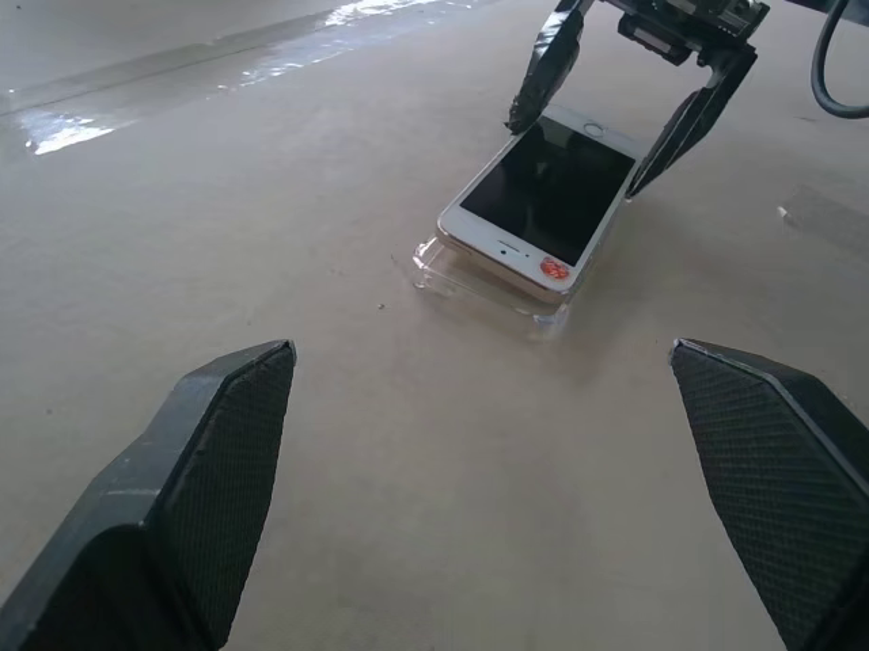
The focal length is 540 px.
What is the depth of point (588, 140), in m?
0.262
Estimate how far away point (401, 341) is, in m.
0.176
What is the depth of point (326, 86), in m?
0.281
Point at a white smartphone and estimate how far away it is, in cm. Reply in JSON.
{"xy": [532, 217], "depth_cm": 21.9}
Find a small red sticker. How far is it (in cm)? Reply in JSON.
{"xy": [557, 270], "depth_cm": 20.2}
